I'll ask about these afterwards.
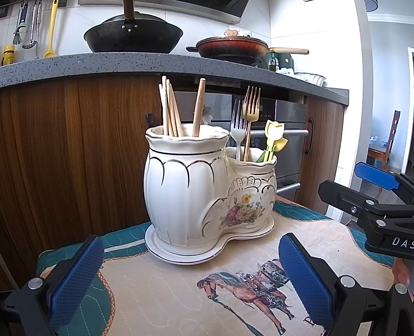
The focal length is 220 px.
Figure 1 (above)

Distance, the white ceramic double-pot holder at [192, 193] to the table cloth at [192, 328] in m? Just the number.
0.126
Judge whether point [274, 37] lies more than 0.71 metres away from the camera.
Yes.
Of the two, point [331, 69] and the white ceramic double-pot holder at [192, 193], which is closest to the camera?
white ceramic double-pot holder at [192, 193]
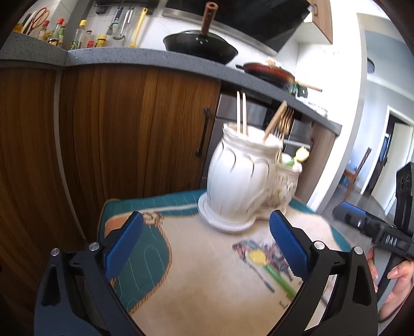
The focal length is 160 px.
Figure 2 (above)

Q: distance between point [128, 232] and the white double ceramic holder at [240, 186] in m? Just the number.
0.138
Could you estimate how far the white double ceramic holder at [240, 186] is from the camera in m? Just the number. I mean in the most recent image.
0.188
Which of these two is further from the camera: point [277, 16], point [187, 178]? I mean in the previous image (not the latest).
point [277, 16]
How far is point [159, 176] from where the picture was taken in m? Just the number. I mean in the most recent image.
0.492
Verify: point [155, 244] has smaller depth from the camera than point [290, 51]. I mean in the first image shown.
Yes.
